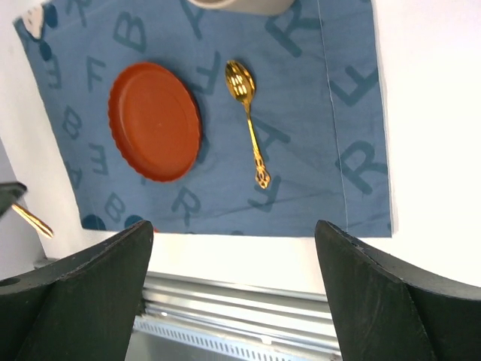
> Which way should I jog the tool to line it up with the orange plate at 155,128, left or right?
left
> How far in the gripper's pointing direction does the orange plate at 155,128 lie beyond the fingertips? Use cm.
27.4
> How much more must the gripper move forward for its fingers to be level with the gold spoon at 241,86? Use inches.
9.3
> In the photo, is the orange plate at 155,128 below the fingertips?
no
